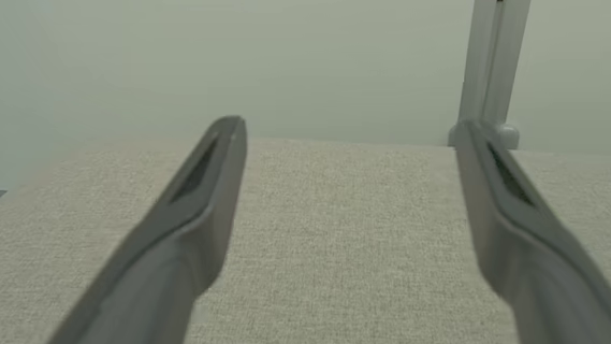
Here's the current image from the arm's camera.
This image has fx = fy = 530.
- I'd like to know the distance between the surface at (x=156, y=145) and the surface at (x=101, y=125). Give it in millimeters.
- approximately 394 mm
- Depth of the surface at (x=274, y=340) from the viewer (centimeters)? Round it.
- approximately 28 cm
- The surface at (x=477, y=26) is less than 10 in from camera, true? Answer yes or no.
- no
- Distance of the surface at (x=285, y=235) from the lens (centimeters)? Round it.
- approximately 35 cm
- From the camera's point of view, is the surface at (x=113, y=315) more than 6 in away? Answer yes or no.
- no
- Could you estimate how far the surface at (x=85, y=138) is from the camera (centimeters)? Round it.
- approximately 85 cm
